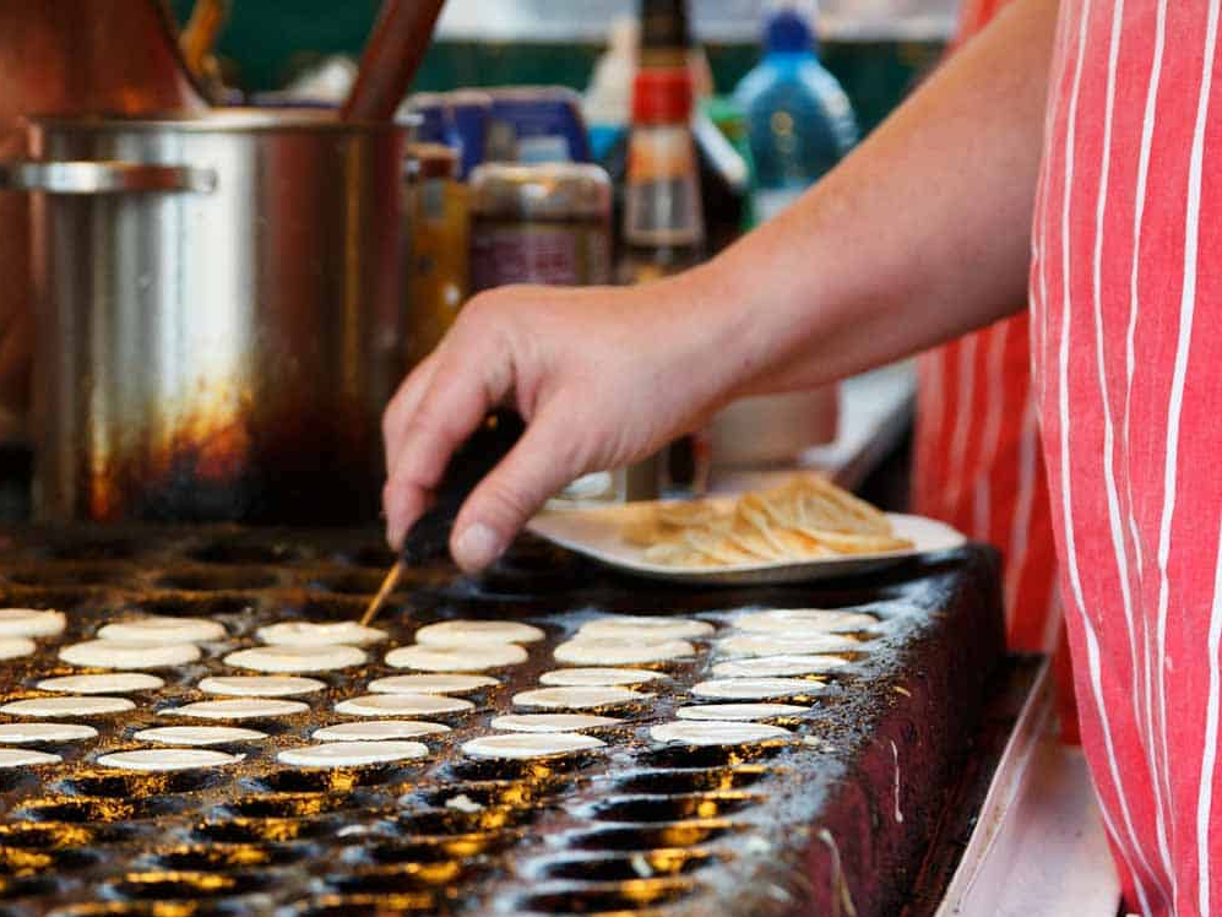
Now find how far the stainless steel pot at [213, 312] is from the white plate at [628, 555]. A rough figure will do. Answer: Around 25 centimeters, point to point.
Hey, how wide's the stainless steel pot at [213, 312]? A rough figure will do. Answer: About 20 centimeters across.
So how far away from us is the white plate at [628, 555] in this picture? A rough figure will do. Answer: Looks like 146 centimeters.
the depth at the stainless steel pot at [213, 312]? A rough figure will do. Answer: Roughly 157 centimeters from the viewpoint.
